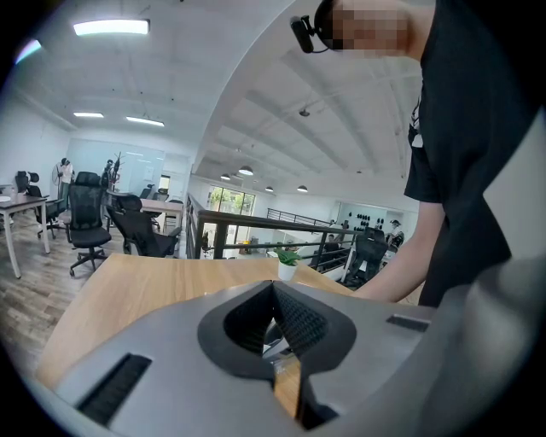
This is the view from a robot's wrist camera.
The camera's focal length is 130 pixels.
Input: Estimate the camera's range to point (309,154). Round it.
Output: It's 494 centimetres away.
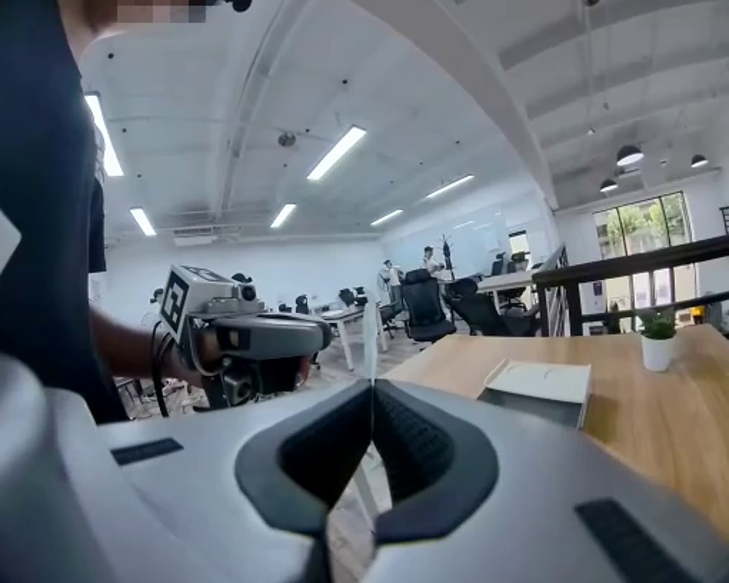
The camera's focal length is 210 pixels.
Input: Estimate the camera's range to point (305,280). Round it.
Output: It's 566 centimetres away.
